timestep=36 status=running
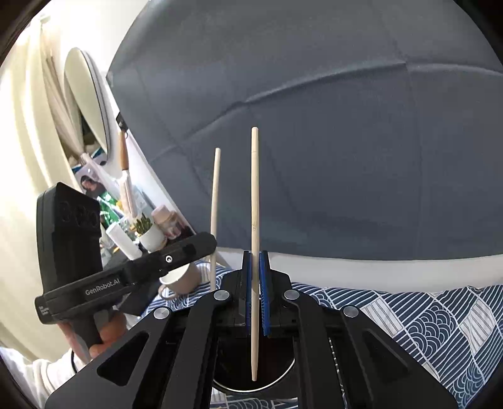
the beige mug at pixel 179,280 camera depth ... 40.6 cm
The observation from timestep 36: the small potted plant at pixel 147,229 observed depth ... 52.7 cm
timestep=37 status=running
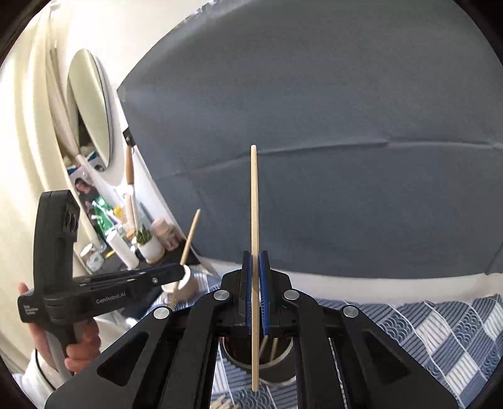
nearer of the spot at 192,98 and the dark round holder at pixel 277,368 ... the dark round holder at pixel 277,368
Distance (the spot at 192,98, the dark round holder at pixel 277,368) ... 44.8 cm
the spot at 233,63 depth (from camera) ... 23.9 cm
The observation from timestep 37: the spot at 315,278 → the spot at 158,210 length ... 54.9 cm
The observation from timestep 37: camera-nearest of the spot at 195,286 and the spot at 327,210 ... the spot at 327,210
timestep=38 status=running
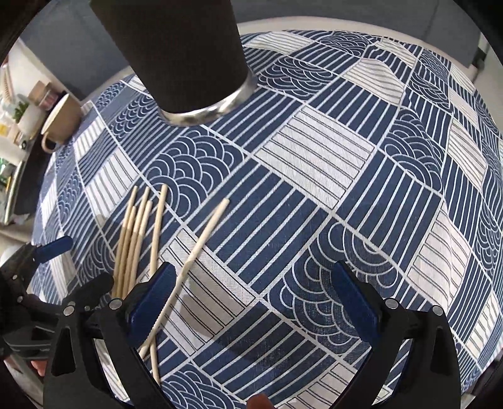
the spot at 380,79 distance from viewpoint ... 15.3 cm
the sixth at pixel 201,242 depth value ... 13.3 cm
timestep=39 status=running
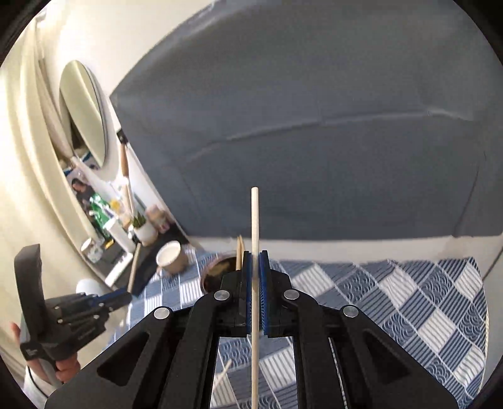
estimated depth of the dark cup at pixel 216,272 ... 34.8 cm
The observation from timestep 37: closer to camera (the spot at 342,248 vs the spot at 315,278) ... the spot at 342,248
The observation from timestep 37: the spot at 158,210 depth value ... 63.0 cm
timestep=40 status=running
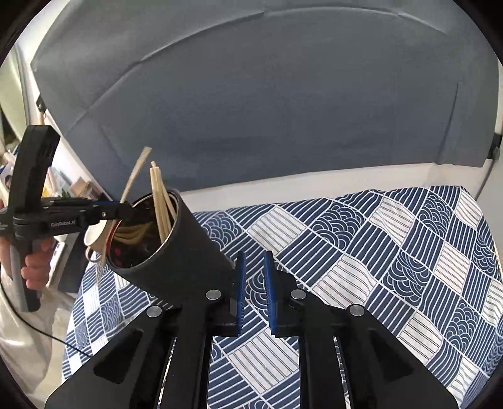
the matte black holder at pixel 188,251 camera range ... 16.9 cm
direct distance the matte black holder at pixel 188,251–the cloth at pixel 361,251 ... 23.6 cm
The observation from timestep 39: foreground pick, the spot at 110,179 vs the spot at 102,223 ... the spot at 110,179
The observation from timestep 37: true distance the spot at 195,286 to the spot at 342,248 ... 39.5 cm
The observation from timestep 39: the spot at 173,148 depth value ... 47.9 cm
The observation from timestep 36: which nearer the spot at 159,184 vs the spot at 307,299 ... the spot at 307,299
